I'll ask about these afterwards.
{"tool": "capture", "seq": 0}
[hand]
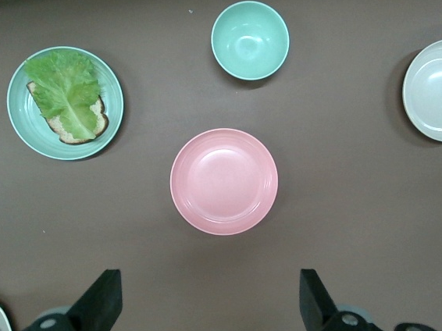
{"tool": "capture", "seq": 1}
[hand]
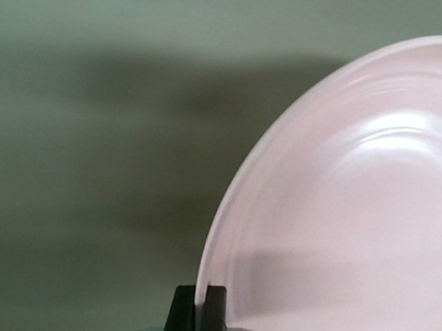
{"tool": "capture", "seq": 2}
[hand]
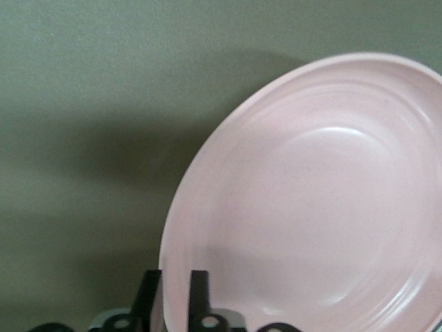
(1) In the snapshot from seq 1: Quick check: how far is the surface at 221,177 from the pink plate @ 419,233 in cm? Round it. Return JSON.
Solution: {"estimate_cm": 15}
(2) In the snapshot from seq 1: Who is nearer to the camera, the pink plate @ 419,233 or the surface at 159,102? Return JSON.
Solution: {"estimate": "pink plate @ 419,233"}
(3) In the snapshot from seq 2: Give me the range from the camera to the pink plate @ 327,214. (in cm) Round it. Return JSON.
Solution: {"estimate_cm": 20}
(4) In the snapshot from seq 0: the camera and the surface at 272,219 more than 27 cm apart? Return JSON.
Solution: {"estimate": true}
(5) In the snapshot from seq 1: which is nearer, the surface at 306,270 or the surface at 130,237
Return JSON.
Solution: {"estimate": "surface at 306,270"}
